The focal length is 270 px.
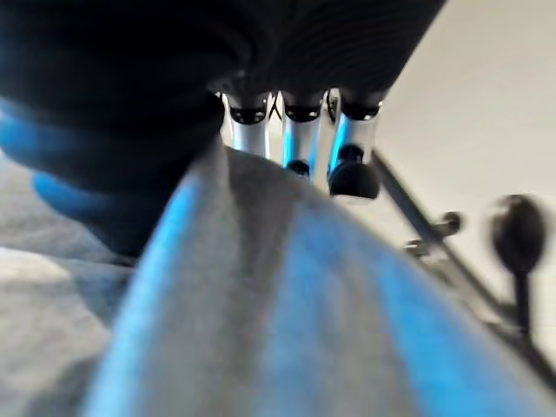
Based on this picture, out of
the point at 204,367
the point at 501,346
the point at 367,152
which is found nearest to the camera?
the point at 204,367

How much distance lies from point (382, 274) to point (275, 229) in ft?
0.128

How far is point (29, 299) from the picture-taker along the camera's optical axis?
3.76 inches

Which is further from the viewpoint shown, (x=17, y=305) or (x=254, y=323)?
(x=17, y=305)

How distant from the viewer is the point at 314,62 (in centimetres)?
7.7

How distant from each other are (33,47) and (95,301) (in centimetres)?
7.0

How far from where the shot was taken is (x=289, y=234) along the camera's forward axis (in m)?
0.090

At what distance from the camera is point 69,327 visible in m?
0.087

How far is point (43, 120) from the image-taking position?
0.059 m

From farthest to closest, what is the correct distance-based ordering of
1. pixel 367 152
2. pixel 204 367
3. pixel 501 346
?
pixel 367 152
pixel 501 346
pixel 204 367

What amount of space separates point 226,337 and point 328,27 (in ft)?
0.252

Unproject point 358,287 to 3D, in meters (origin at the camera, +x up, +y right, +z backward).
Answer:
(-0.021, 0.030, -0.087)

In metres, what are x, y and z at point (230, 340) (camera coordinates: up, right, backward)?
(-0.028, -0.008, -0.065)

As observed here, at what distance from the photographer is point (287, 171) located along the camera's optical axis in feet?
0.332

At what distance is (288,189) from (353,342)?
5.2 centimetres

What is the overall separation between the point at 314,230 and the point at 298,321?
0.032m

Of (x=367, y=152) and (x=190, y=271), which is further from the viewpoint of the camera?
(x=367, y=152)

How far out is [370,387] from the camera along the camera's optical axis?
6.9 cm

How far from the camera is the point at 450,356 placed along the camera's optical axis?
0.078 m

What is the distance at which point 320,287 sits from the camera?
82 millimetres

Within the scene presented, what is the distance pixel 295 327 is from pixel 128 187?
0.059 meters

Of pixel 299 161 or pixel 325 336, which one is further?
pixel 299 161

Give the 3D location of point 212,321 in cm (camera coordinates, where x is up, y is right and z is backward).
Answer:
(-2.4, -1.2, -6.5)
